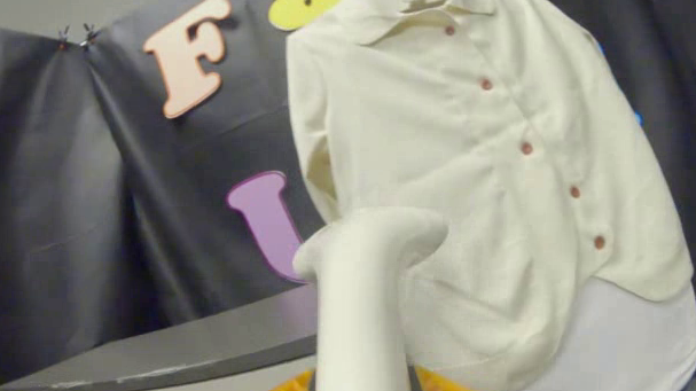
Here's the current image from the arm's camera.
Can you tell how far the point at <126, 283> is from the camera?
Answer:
25.5 in.
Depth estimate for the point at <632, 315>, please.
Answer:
12.9 in.
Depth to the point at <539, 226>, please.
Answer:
14.4 in.
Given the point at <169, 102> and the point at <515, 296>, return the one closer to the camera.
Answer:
The point at <515, 296>.
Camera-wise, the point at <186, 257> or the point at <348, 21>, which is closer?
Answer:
The point at <348, 21>.
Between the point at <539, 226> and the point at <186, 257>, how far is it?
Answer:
27.7 in.
